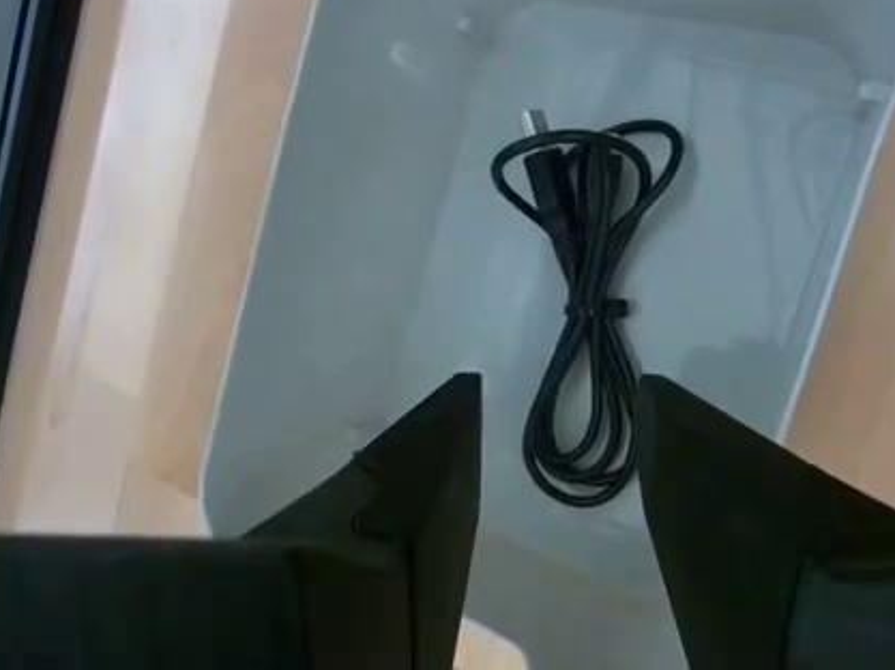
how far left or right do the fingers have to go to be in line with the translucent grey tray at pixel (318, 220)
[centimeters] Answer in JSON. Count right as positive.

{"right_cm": -6.2}

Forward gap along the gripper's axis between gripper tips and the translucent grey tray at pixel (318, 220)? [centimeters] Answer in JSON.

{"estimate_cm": 10.2}

